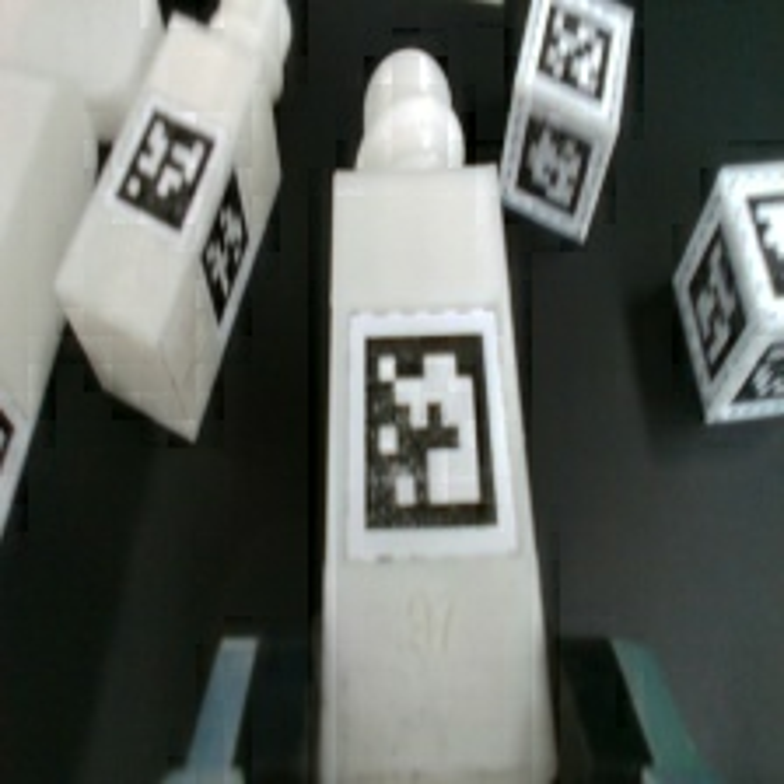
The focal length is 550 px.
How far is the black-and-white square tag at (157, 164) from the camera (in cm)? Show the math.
Actual size ~ 1.8 cm
Opposite edges: (133, 154), (197, 182)
Size in pixels = sqrt((197 - 133)**2 + (182 - 154)**2) = 70 px
Depth = focal length * actual size / size in pixels = 550 * 1.8 / 70 = 14.1 cm
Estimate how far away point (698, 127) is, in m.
0.20
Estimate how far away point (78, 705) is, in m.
0.14
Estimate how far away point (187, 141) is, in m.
0.15
